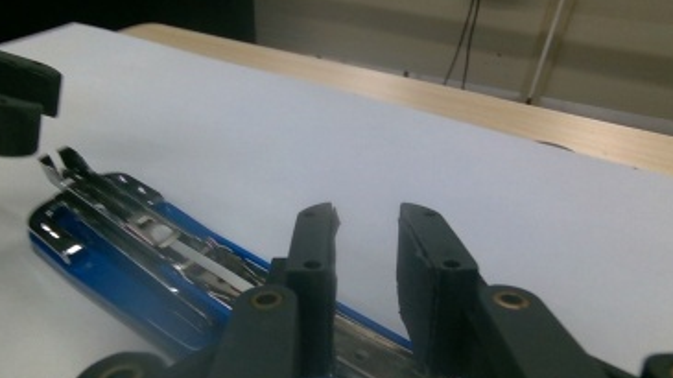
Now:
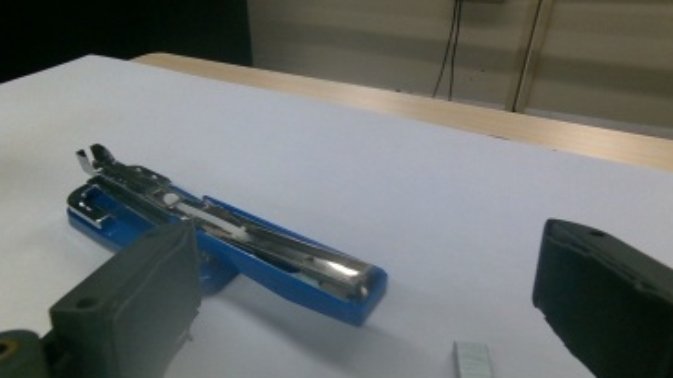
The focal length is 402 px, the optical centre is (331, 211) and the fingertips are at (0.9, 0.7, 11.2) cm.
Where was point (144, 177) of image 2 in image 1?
[127, 196]
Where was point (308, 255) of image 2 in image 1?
[360, 347]
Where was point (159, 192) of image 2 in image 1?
[147, 222]
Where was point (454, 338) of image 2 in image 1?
out of view
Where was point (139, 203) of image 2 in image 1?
[119, 235]
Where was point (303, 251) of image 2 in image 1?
[351, 339]
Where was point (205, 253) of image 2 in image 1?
[206, 315]
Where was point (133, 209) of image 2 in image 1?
[112, 241]
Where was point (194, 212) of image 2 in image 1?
[192, 256]
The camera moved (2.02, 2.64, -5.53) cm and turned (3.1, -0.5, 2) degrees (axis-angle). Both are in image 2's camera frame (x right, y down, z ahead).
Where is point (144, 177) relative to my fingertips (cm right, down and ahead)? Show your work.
Same point in image 1: (127, 196)
Lens distortion: small
With the camera's turn undone = (127, 196) rotated by (-3.1, 0.5, -2) degrees = (131, 225)
Parallax in y = 225 - 177 = 48 px
Pixels from centre = 225 - 211 = 14 px
Depth = (focal length · move down - pixels from centre · move ahead) / parallax = (402 · 2.64 - 14 · (-5.53)) / 48 = (1061.28 - (-77.42)) / 48 = 1138.7 / 48 = 23.7 cm
Right of the camera = (x - centre x) · depth / focal length = (144 - 331) · 23.7 / 402 = -11.0 cm
Down from the camera = (y - centre y) · depth / focal length = (177 - 211) · 23.7 / 402 = -2.0 cm
From the fingertips = (right, down, depth) - fingertips = (-11.0, -2.0, 23.7) - (0.9, 0.7, 11.2) = (-11.9, -2.7, 12.5) cm
If I closed now, would that point be between the fingertips? no
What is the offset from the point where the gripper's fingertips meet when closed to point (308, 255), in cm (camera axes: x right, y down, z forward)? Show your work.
Same point in image 1: (360, 347)
Lens distortion: small
With the camera's turn undone = (360, 347) rotated by (-3.1, 0.5, -2) degrees = (369, 371)
Parallax in y = 371 - 255 = 116 px
Pixels from centre = 371 - 211 = 160 px
Depth = (focal length · move down - pixels from centre · move ahead) / parallax = (402 · 2.64 - 160 · (-5.53)) / 116 = (1061.28 - (-884.8)) / 116 = 1946.08 / 116 = 16.8 cm
Right of the camera = (x - centre x) · depth / focal length = (308 - 331) · 16.8 / 402 = -1.0 cm
Down from the camera = (y - centre y) · depth / focal length = (255 - 211) · 16.8 / 402 = 1.8 cm
From the fingertips = (right, down, depth) - fingertips = (-1.0, 1.8, 16.8) - (0.9, 0.7, 11.2) = (-1.9, 1.1, 5.6) cm
If I closed now, would that point be between the fingertips? no
